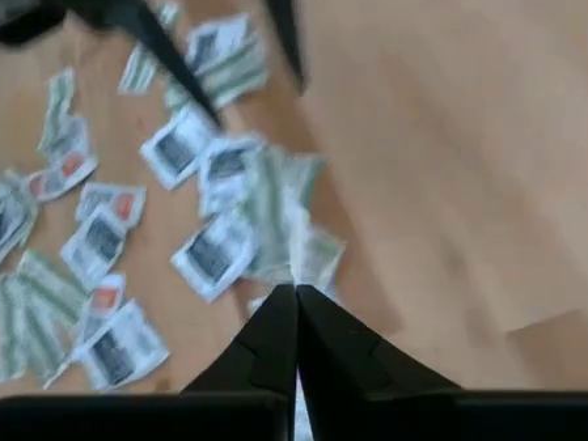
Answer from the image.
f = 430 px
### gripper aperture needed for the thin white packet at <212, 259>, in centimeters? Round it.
6

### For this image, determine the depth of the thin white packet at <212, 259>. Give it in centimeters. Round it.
28

